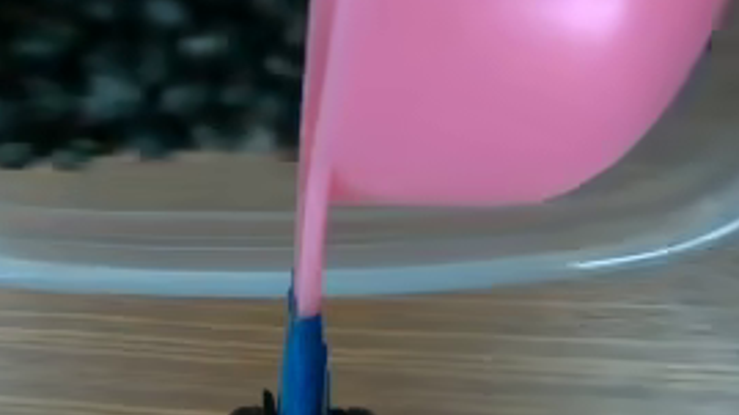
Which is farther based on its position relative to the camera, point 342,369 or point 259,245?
point 342,369

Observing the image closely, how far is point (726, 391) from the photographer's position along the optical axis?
0.231 meters

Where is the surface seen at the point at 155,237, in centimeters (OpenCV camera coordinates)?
(-3.2, 0.4, 13.2)

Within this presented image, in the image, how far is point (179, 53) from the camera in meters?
0.144

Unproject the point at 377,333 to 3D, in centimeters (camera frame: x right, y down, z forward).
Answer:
(0.2, 3.0, 22.0)

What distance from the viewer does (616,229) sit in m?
0.131

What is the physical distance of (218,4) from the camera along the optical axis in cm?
14.4

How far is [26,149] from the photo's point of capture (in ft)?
0.460

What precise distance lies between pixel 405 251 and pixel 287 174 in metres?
0.076

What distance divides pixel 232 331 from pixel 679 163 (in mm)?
121

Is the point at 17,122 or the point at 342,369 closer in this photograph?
the point at 17,122

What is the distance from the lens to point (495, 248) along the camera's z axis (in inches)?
5.19

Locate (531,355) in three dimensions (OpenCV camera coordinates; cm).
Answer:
(3.9, 3.6, 22.4)

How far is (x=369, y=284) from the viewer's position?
0.429 feet

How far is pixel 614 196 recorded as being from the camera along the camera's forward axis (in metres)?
0.133

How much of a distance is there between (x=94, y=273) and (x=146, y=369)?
0.321 ft

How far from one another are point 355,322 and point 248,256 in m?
0.092

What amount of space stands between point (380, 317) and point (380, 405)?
2.5 cm

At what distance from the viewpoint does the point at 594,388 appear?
0.229 metres

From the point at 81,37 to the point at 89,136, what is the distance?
16mm
